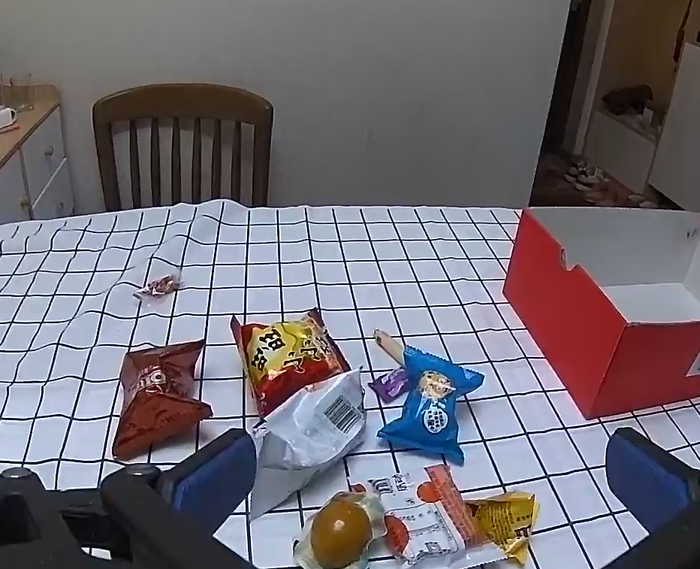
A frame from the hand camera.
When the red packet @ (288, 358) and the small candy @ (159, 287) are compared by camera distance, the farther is the small candy.
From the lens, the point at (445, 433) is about 405 mm away.
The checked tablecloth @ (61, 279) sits 581 mm from the camera.
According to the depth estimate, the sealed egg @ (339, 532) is 319 mm from the camera.
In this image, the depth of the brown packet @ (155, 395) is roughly 387 mm.
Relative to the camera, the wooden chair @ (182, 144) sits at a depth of 1269 mm.
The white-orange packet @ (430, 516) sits 335 mm from the camera.
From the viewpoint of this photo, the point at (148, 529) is 76 mm away.
